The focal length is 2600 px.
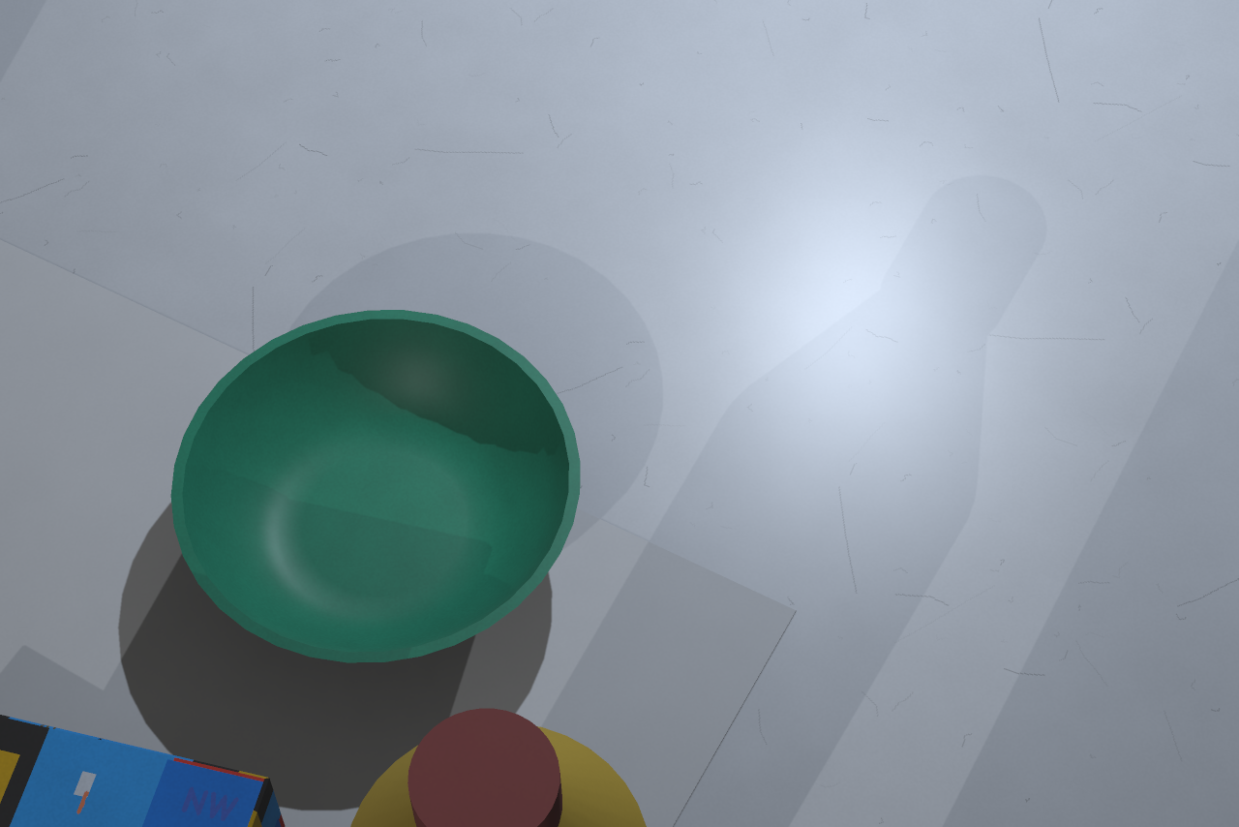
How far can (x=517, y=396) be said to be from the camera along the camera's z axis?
70.4 cm

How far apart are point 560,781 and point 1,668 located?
0.229 metres

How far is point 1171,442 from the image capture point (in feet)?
2.352

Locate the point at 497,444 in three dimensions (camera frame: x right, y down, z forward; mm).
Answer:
(-33, 9, 709)

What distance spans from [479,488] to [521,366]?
0.036 meters

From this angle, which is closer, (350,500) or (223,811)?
(223,811)

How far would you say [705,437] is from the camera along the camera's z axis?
721 millimetres

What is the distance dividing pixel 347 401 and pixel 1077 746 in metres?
0.218

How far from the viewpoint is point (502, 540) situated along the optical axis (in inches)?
27.42

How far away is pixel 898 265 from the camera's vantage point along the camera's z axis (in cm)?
75.0

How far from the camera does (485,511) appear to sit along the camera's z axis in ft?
2.310

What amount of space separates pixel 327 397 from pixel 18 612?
10.1cm

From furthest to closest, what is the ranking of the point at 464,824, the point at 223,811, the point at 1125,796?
the point at 1125,796, the point at 223,811, the point at 464,824

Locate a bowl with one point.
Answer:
(376, 486)

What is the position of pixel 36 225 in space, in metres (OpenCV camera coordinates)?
(-0.171, -0.055, 0.764)

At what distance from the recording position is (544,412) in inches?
27.43

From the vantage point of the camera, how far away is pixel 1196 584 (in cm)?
69.3

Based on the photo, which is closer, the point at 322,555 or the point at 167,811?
the point at 167,811
